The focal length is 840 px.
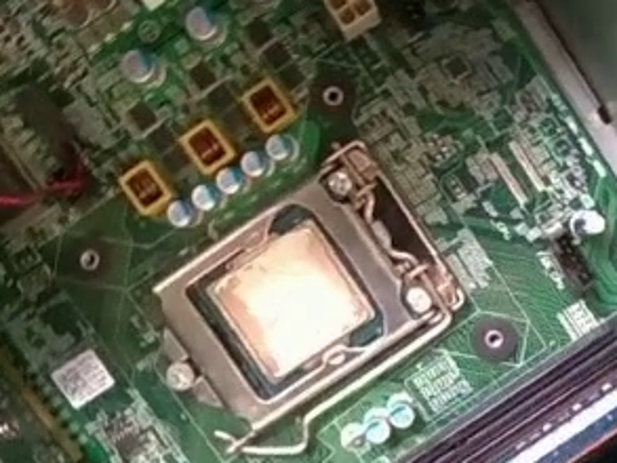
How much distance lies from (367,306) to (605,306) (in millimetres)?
63

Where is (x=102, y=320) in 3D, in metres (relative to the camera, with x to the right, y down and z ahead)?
(-0.053, 0.023, 0.223)

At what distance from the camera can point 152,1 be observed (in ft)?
0.72

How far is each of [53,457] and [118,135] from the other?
0.268 feet

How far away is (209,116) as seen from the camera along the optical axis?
219mm

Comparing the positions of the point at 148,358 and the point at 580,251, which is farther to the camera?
the point at 148,358

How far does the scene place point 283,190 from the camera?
21.6 centimetres

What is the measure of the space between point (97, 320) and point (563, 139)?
12.9 cm

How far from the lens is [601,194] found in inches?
8.27

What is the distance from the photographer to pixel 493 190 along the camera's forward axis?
0.698 feet

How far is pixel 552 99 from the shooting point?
0.691ft

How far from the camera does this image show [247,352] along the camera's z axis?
0.22 m

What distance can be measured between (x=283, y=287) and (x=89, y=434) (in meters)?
0.07

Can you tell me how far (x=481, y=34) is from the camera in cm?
21.2

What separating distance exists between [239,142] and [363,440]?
0.08m

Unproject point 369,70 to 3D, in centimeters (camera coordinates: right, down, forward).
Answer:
(1.6, -4.1, 21.5)

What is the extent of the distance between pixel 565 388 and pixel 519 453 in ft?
0.07

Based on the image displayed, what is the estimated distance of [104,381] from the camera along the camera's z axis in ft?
0.73

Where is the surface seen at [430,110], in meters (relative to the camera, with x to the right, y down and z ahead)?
(0.032, -0.031, 0.214)
